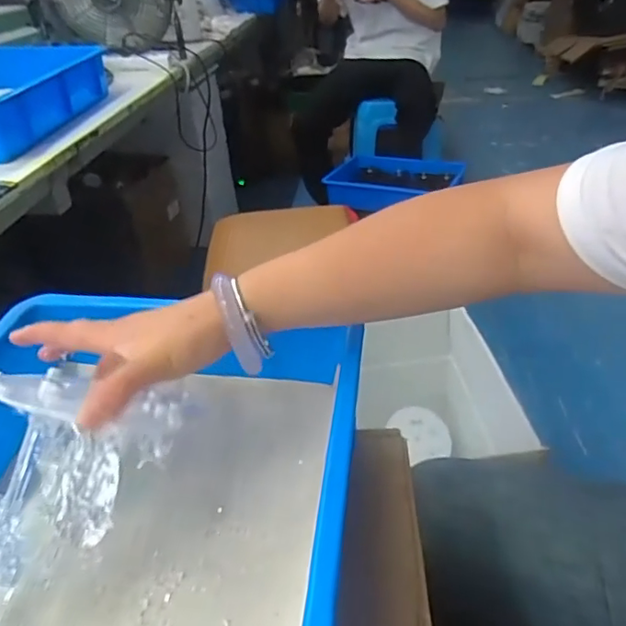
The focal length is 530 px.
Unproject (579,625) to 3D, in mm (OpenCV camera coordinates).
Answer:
(218, 243, 445)

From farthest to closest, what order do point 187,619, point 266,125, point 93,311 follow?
point 266,125, point 93,311, point 187,619

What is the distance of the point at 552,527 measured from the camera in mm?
475

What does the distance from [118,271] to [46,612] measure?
1.428 meters

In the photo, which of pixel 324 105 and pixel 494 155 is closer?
pixel 324 105

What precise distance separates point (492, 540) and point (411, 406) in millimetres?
578

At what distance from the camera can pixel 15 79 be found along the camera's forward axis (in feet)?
3.344

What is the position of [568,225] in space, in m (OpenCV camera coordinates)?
(0.145, -0.051, 0.275)

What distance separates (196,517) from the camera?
40.6cm

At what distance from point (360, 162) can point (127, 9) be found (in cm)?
78.7

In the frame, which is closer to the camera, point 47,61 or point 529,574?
point 529,574

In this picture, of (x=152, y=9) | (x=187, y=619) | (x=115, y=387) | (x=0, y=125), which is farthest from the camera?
(x=152, y=9)

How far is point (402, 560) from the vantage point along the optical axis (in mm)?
371

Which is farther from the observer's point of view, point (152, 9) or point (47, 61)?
point (152, 9)

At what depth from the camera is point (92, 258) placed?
164.5 cm

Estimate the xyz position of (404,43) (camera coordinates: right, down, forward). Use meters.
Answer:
(0.311, -0.914, 1.616)

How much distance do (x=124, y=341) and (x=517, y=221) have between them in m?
0.258

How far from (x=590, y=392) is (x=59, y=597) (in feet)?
3.758

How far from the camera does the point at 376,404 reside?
1087 mm

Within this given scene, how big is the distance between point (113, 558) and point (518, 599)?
0.333 meters

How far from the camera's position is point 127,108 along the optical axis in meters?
0.969

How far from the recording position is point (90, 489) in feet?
1.116

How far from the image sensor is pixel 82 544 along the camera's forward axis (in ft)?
1.127
